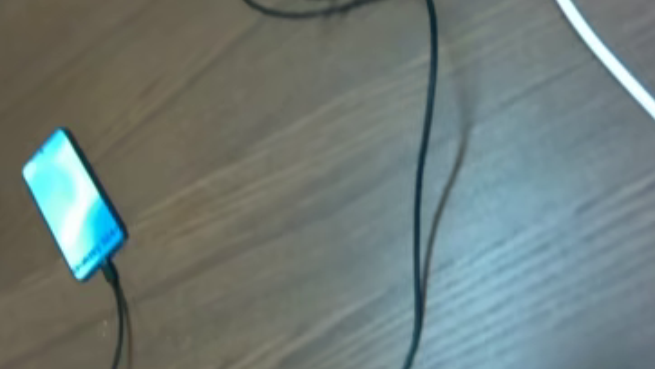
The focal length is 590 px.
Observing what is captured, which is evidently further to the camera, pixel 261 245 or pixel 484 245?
pixel 261 245

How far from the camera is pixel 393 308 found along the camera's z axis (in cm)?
45.3

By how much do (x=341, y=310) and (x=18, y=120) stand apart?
0.448 metres

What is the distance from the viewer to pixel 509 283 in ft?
1.400

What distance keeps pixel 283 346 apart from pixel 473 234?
0.177 m

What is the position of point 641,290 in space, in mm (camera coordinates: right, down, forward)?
(202, 69, 396)

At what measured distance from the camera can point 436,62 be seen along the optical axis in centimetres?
47.6

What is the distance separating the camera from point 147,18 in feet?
1.981

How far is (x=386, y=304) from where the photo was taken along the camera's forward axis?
45.6cm

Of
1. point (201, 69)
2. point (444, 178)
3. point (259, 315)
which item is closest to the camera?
point (444, 178)

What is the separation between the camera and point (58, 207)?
1.940ft

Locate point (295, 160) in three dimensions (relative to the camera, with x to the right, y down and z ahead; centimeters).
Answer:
(-2.9, -2.1, 50.8)

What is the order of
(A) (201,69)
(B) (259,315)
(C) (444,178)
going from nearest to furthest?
(C) (444,178) < (B) (259,315) < (A) (201,69)

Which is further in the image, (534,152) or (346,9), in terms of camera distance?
(346,9)

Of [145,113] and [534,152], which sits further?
[145,113]

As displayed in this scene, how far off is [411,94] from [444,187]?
80 mm

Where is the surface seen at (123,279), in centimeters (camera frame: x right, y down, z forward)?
(-19.8, 9.2, 55.4)

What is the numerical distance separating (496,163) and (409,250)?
9.1 centimetres

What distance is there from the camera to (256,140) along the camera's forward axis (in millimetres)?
526

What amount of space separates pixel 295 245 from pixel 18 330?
33.5 centimetres

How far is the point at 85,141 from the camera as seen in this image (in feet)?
1.986

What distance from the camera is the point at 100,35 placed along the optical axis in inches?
24.68

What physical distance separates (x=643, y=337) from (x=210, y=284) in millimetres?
331
